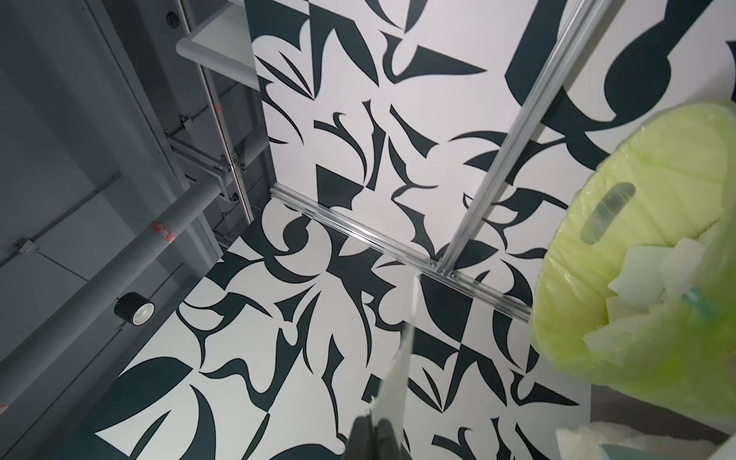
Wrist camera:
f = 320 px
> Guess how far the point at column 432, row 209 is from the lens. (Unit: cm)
72.4 cm
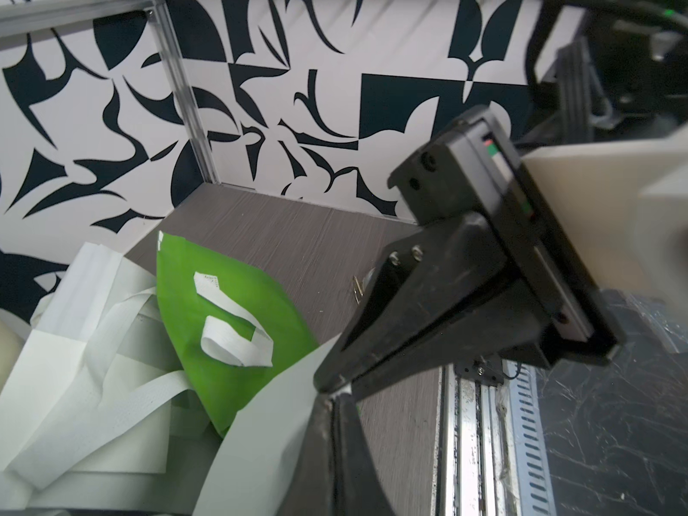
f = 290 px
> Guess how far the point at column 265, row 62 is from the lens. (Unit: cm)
64.2 cm
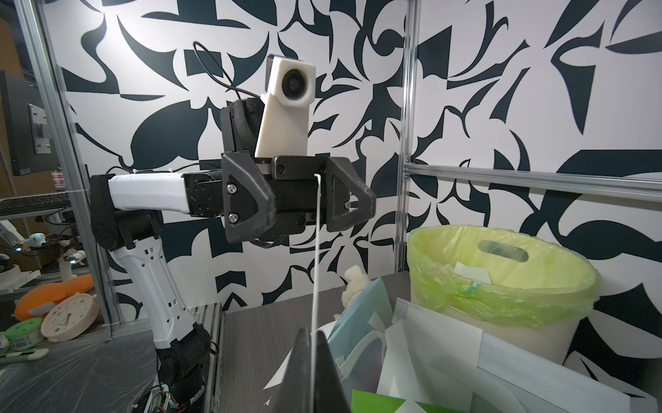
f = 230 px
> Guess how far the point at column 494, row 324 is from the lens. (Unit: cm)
31.4 cm
